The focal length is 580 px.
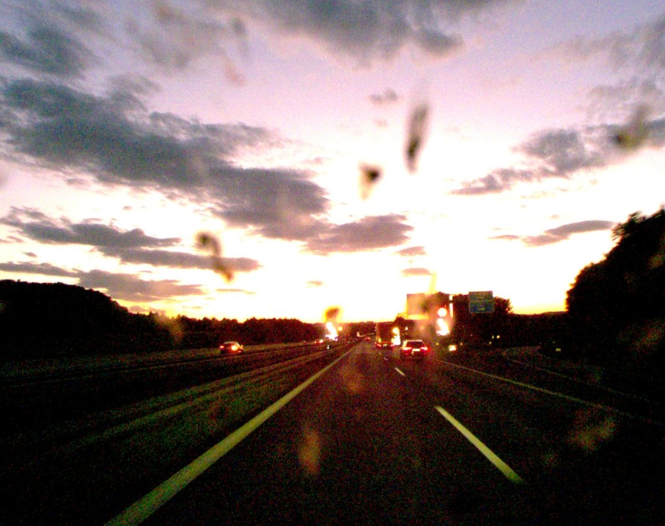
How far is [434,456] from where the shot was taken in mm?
7113

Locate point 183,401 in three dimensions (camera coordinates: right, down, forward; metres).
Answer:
(-2.44, 2.23, 9.47)

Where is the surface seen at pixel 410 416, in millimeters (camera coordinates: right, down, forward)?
(1485, 2866, 10785)

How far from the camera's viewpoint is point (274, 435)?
9.16 meters

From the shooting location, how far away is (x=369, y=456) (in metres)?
7.25

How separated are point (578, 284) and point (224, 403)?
63198 mm

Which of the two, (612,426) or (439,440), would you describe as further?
(612,426)

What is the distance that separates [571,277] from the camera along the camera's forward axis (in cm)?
6949

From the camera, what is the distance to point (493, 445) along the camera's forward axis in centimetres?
766

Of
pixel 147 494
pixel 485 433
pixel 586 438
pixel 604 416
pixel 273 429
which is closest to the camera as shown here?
pixel 147 494

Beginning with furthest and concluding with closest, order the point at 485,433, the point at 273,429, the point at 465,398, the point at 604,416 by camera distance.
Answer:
the point at 465,398 → the point at 604,416 → the point at 273,429 → the point at 485,433

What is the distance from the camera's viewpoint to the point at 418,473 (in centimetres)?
619

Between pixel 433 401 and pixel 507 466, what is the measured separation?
714cm

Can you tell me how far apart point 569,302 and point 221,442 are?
220 feet

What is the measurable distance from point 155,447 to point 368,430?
3418 millimetres

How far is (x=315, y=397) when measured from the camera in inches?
583

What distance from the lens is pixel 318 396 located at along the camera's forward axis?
15.5 m

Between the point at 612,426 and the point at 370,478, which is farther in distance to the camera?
the point at 612,426

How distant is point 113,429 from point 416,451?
149 inches

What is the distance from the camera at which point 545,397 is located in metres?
14.0

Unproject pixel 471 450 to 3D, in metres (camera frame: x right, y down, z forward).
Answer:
(1.85, 2.45, 7.47)

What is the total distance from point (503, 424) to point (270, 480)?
5.25 m
